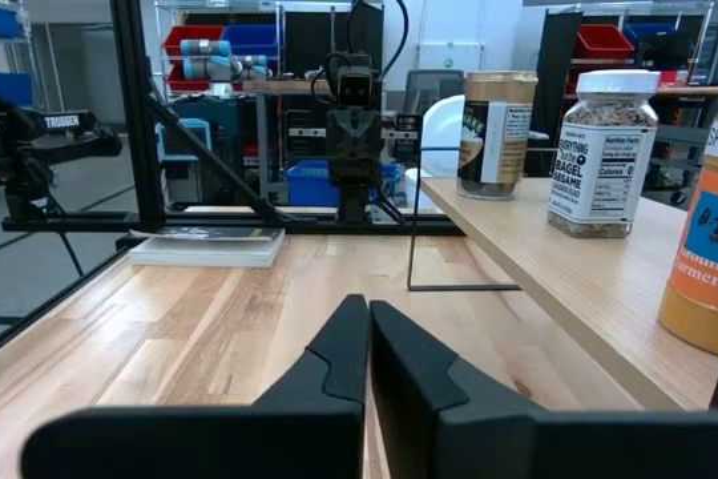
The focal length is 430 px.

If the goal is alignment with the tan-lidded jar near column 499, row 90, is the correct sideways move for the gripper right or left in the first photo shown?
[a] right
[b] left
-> [a] right
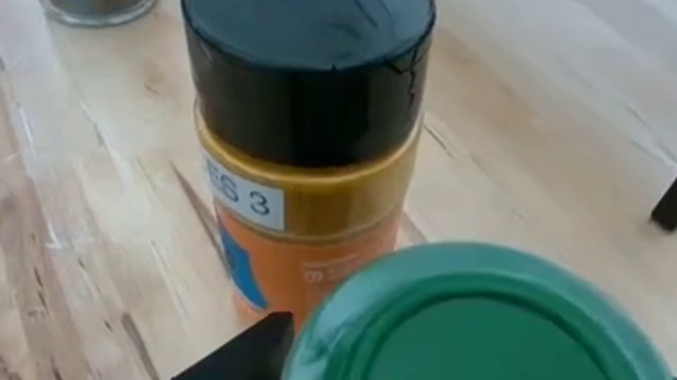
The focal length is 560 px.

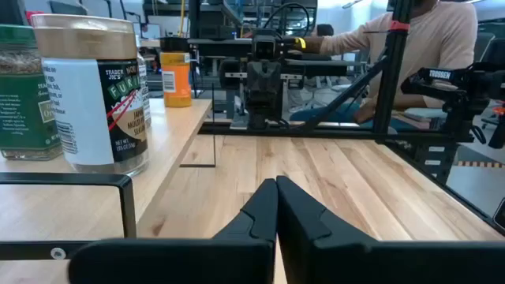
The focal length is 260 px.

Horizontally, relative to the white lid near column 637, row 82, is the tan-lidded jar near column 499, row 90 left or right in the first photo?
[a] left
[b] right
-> [a] left
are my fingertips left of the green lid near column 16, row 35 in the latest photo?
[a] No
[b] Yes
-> [a] No
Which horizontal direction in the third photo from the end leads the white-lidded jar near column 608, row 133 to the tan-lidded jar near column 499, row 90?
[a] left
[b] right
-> [a] left
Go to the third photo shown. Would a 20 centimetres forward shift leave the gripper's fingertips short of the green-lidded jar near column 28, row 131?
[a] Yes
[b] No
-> [b] No
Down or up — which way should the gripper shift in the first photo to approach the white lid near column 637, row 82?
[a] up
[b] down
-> [a] up
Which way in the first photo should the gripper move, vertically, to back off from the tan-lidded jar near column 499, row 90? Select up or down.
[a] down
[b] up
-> [a] down
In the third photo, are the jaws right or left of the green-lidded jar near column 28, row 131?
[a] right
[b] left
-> [a] right
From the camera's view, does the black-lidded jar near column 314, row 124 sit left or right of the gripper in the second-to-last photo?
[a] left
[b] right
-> [a] left
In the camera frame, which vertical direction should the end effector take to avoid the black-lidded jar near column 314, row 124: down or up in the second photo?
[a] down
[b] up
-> [a] down
